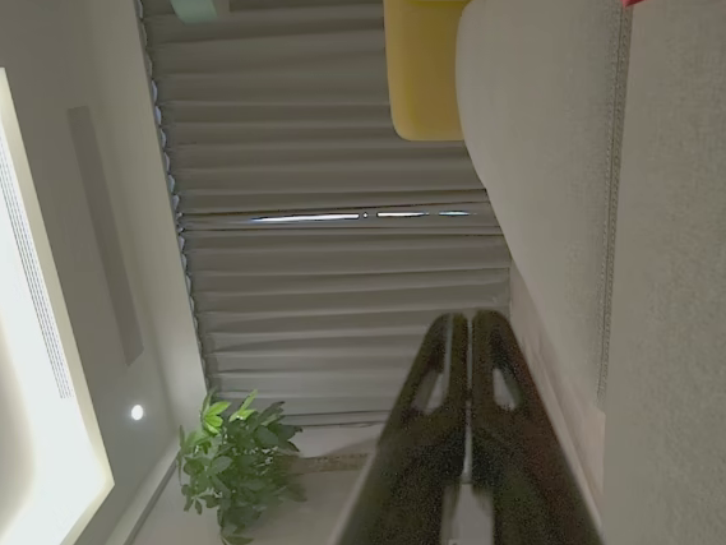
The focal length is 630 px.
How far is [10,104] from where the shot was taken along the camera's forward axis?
3.00 meters

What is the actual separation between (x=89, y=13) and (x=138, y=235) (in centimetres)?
123.1

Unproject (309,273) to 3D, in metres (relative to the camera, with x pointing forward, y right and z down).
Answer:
(4.069, -0.326, 0.008)

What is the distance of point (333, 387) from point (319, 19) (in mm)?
2308

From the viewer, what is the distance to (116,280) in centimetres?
387.1

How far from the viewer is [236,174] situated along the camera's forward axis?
3.89 meters

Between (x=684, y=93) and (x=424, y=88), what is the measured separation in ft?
8.43

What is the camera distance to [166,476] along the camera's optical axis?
4.17 metres

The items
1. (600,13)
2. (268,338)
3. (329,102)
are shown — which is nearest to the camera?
(600,13)

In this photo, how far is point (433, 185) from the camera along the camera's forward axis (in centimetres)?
378.3

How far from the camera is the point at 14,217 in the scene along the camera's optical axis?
10.295 ft

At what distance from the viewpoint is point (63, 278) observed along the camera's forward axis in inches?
132.98

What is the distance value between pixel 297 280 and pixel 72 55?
5.564 ft

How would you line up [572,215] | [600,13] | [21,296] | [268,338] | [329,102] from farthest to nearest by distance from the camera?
[268,338] → [329,102] → [21,296] → [572,215] → [600,13]

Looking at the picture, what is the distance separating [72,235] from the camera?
3.47 metres

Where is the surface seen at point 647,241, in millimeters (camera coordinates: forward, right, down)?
(307, 146, -16)

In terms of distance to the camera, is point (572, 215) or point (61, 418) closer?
point (572, 215)

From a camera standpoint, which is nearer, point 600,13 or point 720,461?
point 720,461

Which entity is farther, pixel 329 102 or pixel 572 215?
pixel 329 102

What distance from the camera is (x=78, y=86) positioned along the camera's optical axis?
11.563 feet

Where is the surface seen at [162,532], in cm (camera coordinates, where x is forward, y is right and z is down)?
(364.7, -109.4, 144.3)

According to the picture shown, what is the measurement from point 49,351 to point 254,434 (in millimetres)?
1101

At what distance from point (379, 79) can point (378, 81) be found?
0.036ft
